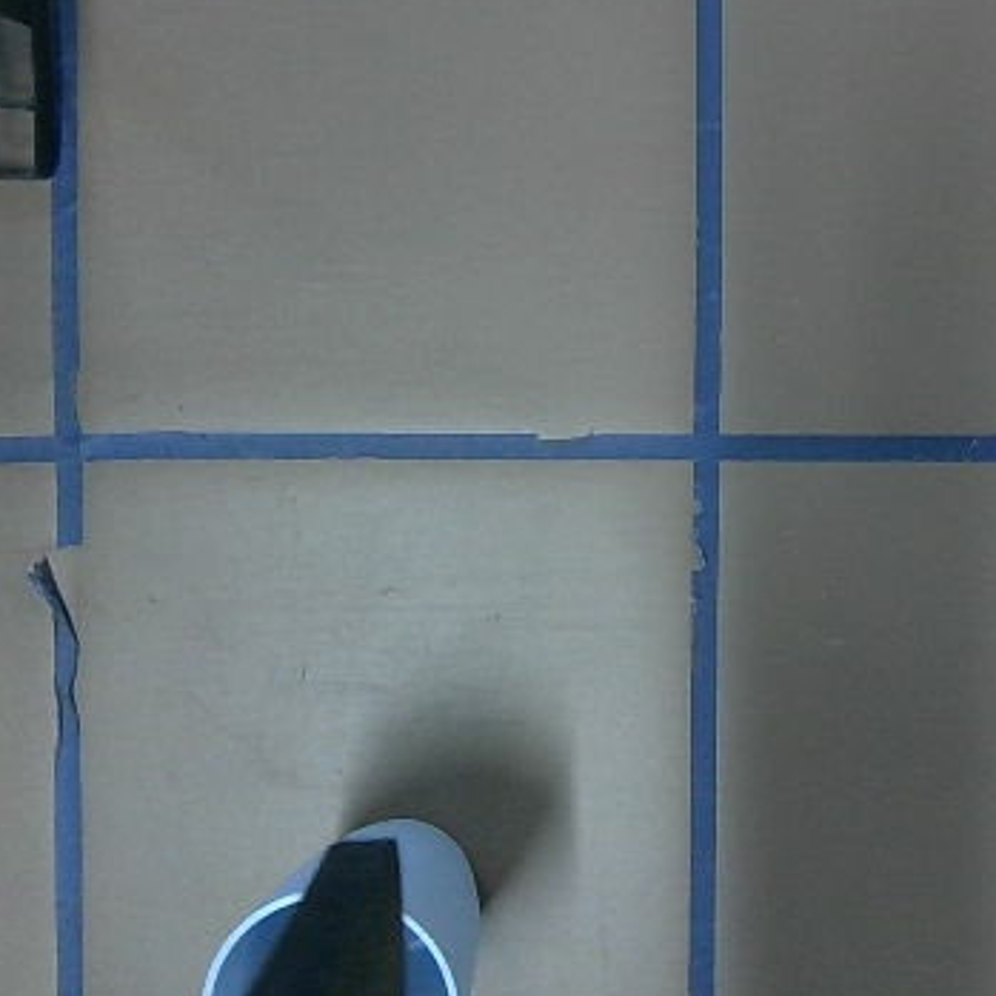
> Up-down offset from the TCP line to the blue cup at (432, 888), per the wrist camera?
Down by 0.141 m
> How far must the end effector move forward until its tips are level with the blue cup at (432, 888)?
0.280 m
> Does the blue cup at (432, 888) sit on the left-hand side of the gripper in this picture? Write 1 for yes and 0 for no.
1
